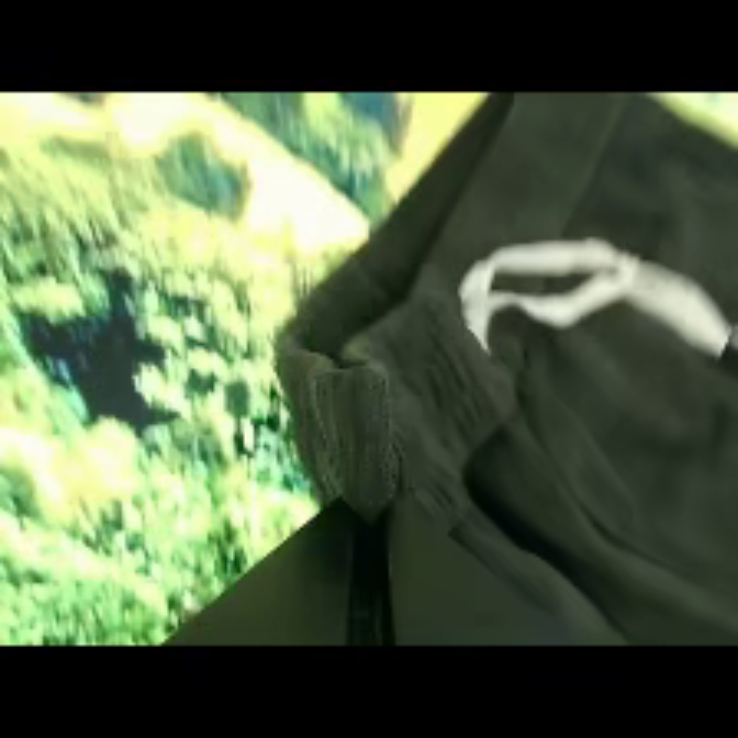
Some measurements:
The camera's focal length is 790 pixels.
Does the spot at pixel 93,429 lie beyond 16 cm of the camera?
Yes.
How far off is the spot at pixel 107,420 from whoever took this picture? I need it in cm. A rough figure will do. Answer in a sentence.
The spot at pixel 107,420 is at a depth of 33 cm.
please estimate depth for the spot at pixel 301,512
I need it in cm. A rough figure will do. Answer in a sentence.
The range from the camera to the spot at pixel 301,512 is 33 cm.
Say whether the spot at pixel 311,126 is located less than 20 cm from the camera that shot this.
No.
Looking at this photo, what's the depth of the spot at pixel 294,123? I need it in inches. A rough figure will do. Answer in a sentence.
The distance between the lens and the spot at pixel 294,123 is 15 in.
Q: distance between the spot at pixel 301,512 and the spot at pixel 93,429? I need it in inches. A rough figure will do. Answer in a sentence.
The distance separating the spot at pixel 301,512 and the spot at pixel 93,429 is roughly 4 in.
